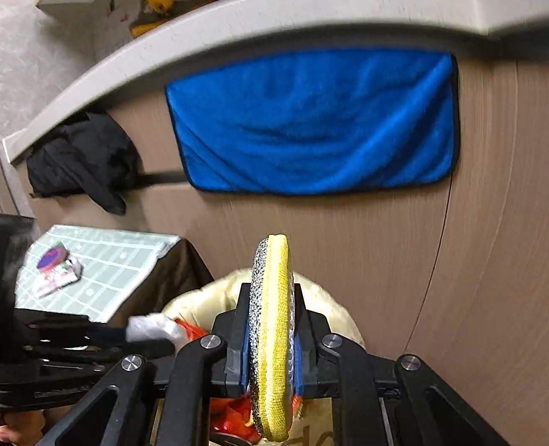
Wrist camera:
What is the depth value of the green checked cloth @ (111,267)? Looks like 38.0 cm.
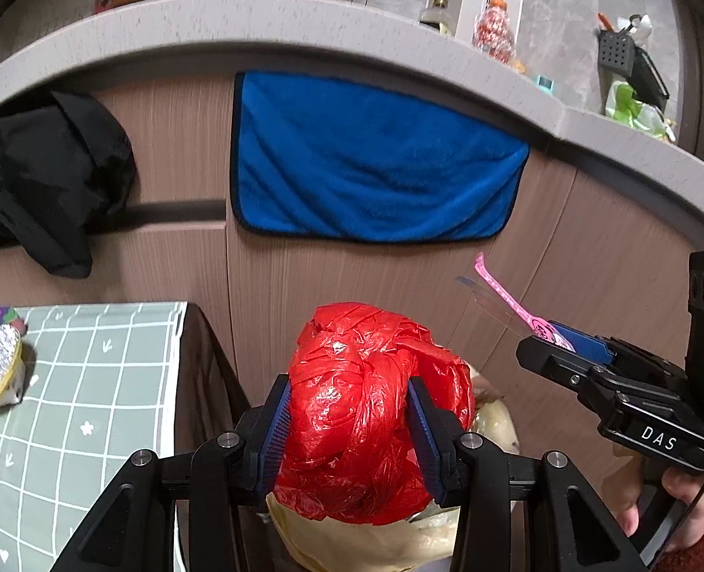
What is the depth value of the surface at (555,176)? Looks like 33.8 cm.
